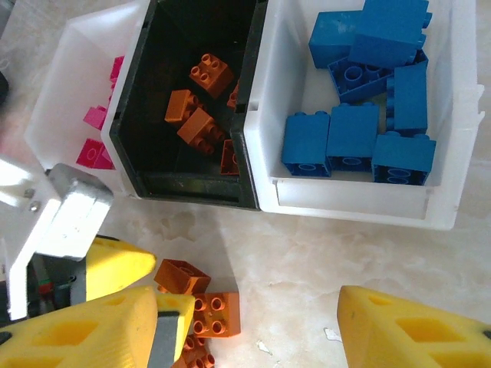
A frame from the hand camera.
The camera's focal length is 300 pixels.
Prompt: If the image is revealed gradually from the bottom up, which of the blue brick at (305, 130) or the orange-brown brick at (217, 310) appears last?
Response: The blue brick

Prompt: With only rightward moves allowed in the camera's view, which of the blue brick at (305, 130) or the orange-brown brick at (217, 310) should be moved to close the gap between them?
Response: The orange-brown brick

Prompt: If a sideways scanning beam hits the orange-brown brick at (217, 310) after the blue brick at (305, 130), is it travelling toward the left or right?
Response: Left

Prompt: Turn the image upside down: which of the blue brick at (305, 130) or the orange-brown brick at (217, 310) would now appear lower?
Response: The blue brick

